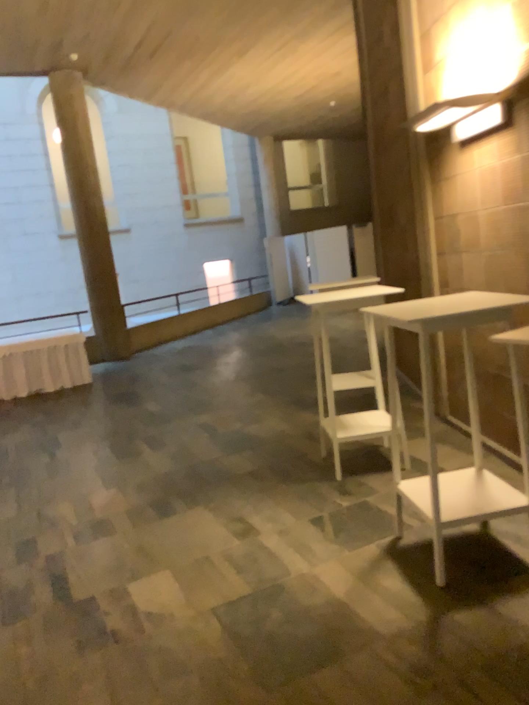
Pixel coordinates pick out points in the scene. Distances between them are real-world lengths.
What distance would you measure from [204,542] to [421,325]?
1666mm

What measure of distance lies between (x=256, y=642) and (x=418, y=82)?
392 centimetres

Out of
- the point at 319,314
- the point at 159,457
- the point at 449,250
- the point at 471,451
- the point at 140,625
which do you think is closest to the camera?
the point at 140,625

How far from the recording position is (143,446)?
485cm

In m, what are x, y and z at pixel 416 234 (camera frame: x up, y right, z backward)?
(0.95, 1.30, -4.99)

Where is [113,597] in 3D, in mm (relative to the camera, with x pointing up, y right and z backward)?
(-1173, -697, -2709)

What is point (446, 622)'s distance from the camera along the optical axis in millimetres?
2248

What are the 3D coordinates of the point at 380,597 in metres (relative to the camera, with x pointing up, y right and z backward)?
(-1.06, 0.49, -2.45)

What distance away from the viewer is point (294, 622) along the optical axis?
2.36m

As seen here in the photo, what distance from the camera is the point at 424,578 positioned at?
255cm

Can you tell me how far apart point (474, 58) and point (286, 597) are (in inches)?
123

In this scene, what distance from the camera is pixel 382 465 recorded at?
3.92 metres

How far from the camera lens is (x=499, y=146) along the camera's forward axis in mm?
3303

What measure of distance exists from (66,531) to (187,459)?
3.76ft

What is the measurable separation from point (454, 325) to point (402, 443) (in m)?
0.77

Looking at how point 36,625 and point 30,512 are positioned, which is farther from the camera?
point 30,512

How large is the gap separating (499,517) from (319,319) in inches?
60.1

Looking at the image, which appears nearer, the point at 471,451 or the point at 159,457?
the point at 471,451

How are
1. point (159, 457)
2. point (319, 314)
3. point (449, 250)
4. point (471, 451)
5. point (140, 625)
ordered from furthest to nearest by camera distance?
point (159, 457) > point (449, 250) > point (319, 314) > point (471, 451) > point (140, 625)

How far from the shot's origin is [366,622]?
7.57ft

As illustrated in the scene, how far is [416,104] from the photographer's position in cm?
445

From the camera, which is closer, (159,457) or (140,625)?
(140,625)

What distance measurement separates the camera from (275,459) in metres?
4.20
